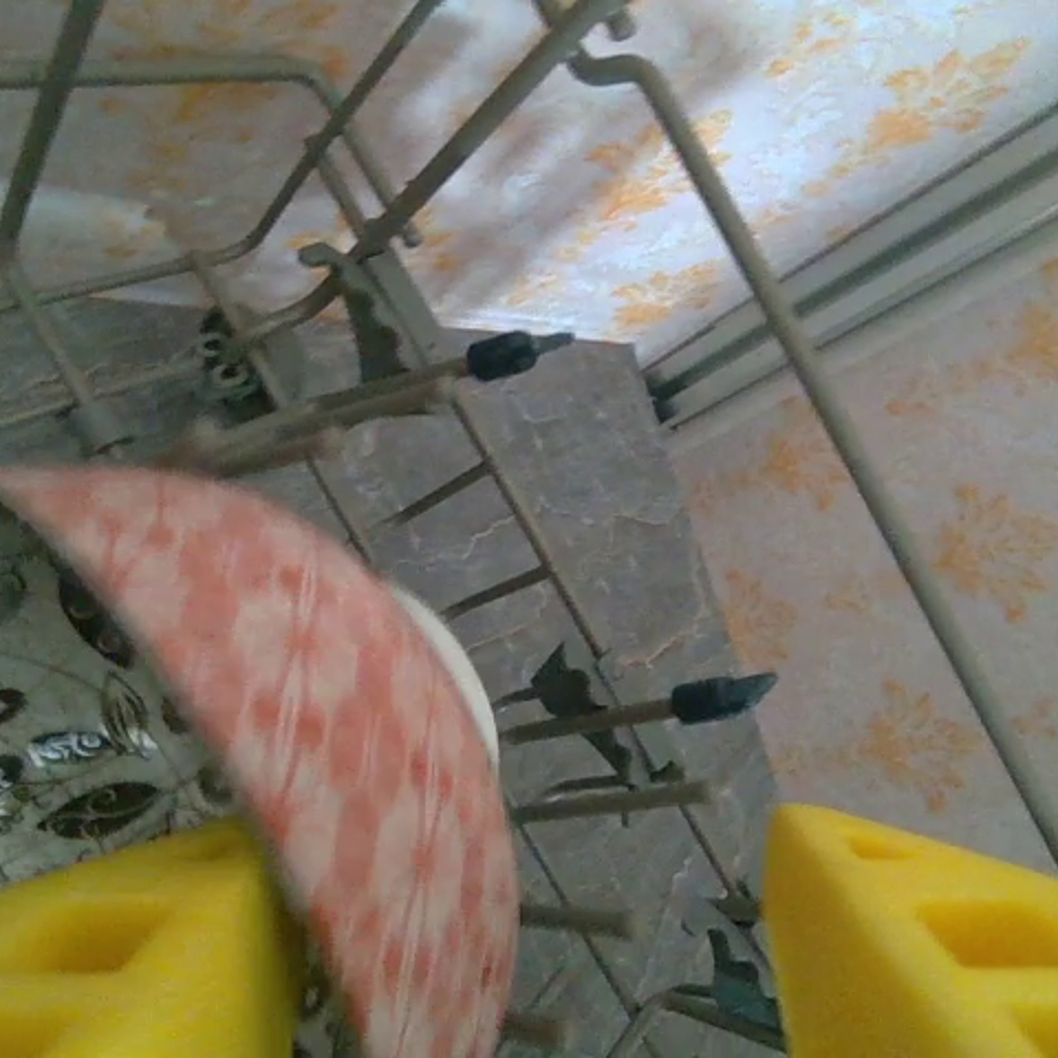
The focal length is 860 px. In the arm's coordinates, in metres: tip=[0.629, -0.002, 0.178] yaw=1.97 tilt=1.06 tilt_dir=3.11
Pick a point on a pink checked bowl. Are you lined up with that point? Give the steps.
Pink checked bowl: at (322, 706)
Going straight down, the gripper lands at: (490, 853)
Gap right in the image ≈ -0.025 m
Gap up in the image ≈ 0.012 m
Image right, in the arm's axes = (cos(yaw), sin(yaw)) = (cos(1.97), sin(1.97)) = (-0.389, 0.921)
Image up, in the arm's axes = (-sin(yaw), cos(yaw)) = (-0.921, -0.389)
Move = gap right × image right + gap up × image up = -0.025 × (-0.389, 0.921) + 0.012 × (-0.921, -0.389) = (-0.001, -0.028) m
New position = tip + move = (0.629, -0.002) + (-0.001, -0.028) = (0.628, -0.030) m
Distance to move = √((-0.001)² + (-0.028)²) = 0.028 m
Lined up (within 0.02 m)? 0.028 ≥ 0.02, so no
